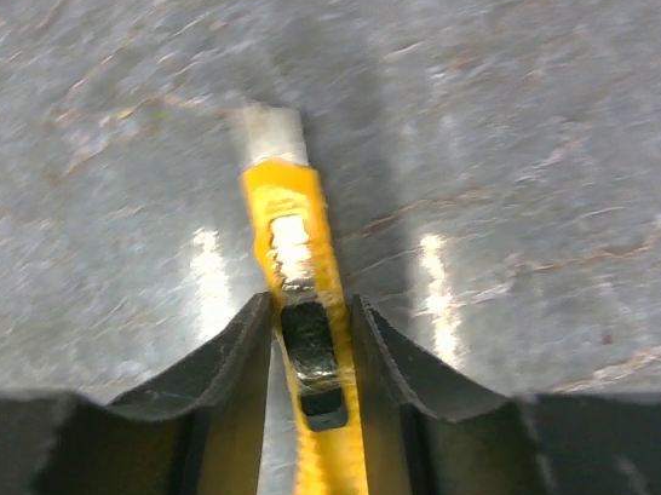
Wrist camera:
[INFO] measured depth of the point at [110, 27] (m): 0.153
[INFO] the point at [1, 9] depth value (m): 0.155
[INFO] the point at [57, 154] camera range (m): 0.157
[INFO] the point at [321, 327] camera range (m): 0.137
